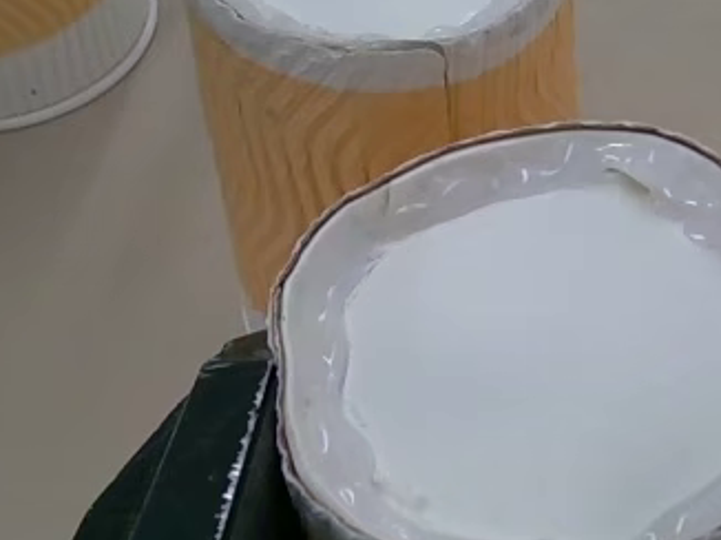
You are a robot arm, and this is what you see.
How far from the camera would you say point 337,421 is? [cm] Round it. 7 centimetres
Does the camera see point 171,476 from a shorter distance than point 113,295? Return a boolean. True
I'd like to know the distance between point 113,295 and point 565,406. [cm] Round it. 14 centimetres
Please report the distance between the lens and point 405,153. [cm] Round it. 12 centimetres
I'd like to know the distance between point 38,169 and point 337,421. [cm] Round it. 17 centimetres
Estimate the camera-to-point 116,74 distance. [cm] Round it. 23 centimetres
